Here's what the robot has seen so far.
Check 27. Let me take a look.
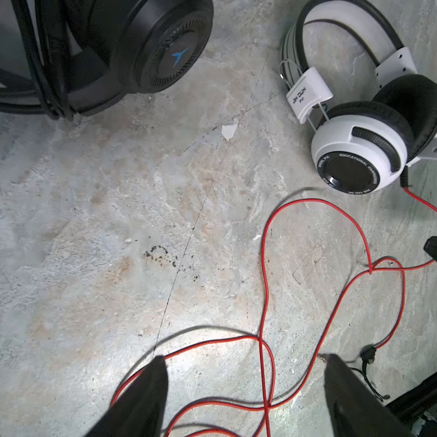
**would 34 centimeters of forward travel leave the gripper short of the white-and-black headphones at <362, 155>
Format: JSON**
{"result": false}

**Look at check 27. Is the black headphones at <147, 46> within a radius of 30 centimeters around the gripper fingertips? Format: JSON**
{"result": true}

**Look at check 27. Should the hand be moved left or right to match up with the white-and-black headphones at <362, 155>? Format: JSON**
{"result": "right"}

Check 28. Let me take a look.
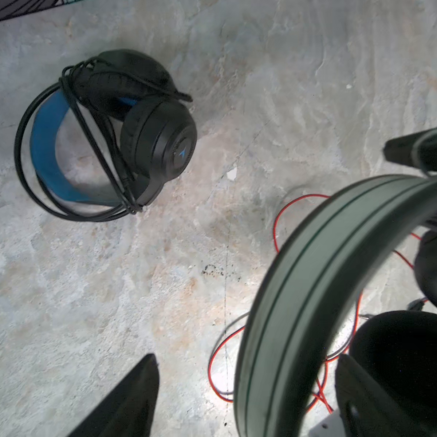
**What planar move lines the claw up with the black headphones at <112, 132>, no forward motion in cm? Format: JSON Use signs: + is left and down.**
{"left_cm": 17.8, "down_cm": -4.3}

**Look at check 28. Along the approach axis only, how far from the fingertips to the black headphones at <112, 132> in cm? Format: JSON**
{"result_cm": 29.5}

